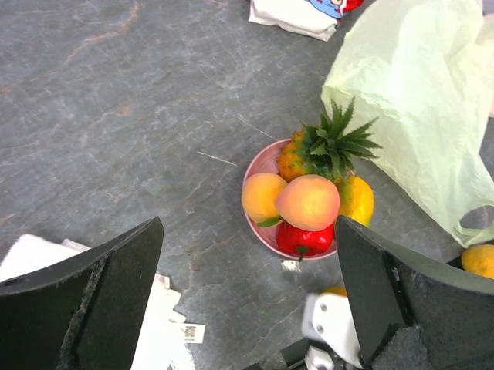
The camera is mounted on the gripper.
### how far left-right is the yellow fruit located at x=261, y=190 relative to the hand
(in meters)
right 0.016 m

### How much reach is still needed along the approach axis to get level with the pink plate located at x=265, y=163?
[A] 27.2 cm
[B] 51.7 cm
A

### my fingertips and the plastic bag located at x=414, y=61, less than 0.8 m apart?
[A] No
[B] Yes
B

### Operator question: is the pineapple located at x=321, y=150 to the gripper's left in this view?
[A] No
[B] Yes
A

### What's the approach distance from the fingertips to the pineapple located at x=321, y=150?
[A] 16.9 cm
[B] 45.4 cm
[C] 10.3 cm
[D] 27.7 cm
A

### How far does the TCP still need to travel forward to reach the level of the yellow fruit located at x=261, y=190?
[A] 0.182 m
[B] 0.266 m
A

